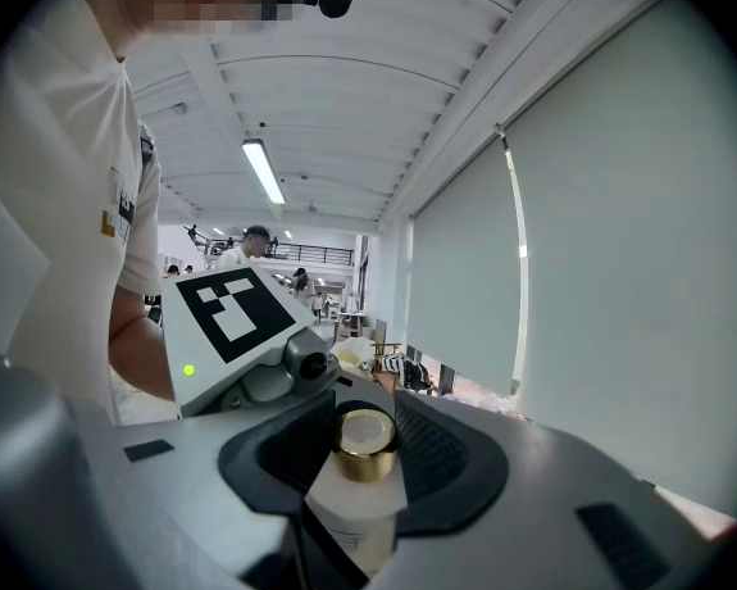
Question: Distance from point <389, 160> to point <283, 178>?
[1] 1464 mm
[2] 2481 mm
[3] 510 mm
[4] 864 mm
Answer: 1

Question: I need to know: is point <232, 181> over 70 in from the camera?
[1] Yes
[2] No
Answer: 1

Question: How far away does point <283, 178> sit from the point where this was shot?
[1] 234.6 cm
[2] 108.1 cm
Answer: 1

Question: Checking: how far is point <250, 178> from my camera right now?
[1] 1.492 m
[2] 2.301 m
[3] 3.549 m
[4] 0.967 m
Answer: 2

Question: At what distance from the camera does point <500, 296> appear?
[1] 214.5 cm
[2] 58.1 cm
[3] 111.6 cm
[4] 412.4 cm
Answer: 3

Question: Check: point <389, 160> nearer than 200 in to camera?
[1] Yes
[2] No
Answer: 1

